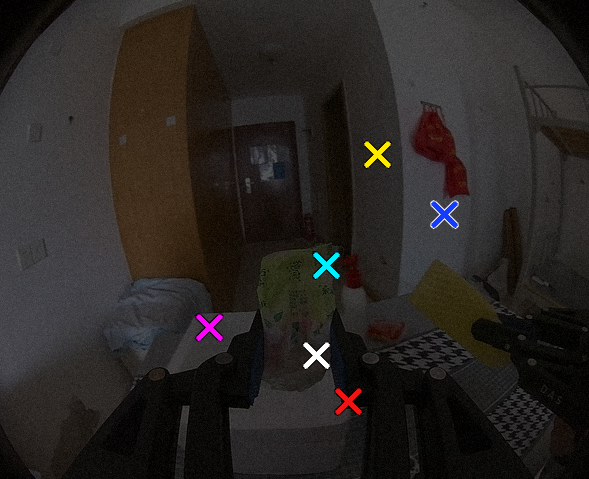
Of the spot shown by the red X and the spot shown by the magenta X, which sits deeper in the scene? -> spot shown by the magenta X
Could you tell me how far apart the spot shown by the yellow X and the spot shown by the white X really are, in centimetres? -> 170.0
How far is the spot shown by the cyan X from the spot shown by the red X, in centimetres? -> 7.9
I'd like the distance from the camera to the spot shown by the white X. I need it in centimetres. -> 10.1
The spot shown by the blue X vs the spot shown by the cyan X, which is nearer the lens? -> spot shown by the cyan X
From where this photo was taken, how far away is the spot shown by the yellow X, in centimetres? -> 148.3
